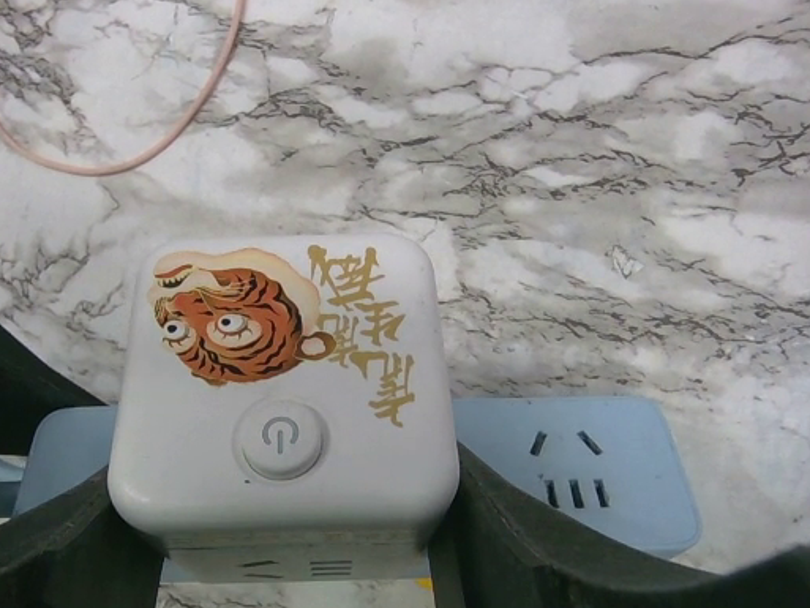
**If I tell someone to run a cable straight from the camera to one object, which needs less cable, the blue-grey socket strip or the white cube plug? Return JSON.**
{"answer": "the white cube plug"}

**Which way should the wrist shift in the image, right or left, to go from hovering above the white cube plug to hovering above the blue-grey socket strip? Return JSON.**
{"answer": "right"}

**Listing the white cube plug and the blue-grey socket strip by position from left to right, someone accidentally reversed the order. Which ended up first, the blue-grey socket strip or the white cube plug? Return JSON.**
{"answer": "the blue-grey socket strip"}

